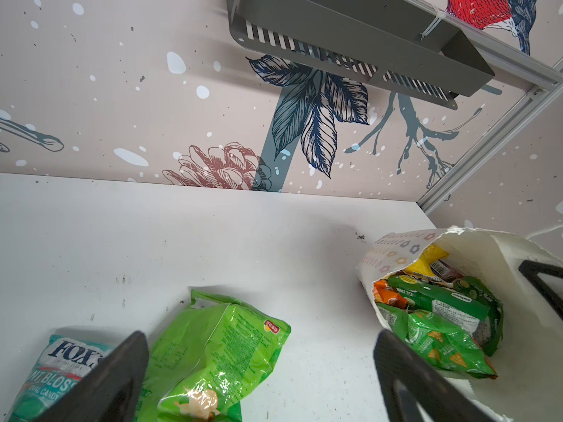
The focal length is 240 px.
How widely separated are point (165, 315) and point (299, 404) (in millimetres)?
233

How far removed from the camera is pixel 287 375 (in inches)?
14.62

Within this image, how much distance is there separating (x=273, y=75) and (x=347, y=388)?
1.719 ft

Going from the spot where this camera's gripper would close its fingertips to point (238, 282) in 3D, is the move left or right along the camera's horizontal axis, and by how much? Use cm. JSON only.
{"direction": "left", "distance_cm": 7.3}

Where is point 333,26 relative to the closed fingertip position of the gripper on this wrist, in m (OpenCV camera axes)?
(0.065, -0.240, 0.169)

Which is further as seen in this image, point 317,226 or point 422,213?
point 422,213

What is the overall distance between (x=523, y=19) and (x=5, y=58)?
0.924 meters

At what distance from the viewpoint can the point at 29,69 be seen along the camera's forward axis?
0.319m

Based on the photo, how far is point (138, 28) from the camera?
1.092ft

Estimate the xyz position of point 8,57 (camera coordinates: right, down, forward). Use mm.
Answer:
(-393, -208, 302)

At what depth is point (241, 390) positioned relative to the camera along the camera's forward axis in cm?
28.2

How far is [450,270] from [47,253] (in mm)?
660

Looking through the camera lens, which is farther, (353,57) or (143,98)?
(143,98)

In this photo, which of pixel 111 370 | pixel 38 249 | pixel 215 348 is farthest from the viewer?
pixel 38 249

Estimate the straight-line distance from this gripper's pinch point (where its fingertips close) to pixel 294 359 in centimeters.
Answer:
34.4

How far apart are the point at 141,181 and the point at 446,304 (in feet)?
1.991

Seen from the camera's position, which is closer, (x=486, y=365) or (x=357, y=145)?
(x=486, y=365)

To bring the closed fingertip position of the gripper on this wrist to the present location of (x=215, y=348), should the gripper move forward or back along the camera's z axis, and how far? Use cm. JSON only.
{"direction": "forward", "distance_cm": 19.0}

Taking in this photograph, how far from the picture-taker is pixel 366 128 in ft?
2.007

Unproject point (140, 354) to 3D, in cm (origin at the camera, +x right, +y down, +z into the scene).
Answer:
(-5.4, 5.1, 8.6)

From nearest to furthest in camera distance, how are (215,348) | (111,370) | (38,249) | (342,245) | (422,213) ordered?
1. (111,370)
2. (215,348)
3. (38,249)
4. (342,245)
5. (422,213)

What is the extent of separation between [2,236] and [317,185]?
26.00 inches

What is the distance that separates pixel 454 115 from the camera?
66.1cm

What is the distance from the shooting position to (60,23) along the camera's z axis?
29.8cm

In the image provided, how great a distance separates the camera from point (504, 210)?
0.722 m

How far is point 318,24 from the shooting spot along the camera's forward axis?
26.0 cm

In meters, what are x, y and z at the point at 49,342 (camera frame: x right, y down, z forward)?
(-0.299, 0.159, 0.281)
